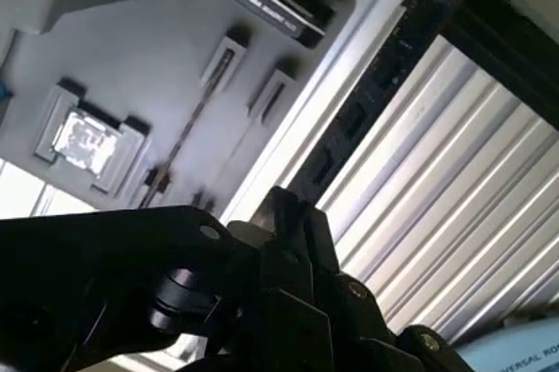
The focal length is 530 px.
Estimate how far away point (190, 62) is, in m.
0.334
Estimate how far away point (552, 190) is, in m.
0.381
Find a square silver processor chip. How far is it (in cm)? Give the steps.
Location: (83, 141)
Edge pixels: (61, 128), (111, 157)
Size in the image = sqrt((111 - 61)**2 + (157 - 128)**2) = 58 px
Actual size ~ 3.6 cm
Distance = focal length * actual size / size in the image = 530 * 3.6 / 58 = 32.9 cm
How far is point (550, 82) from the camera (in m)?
0.203
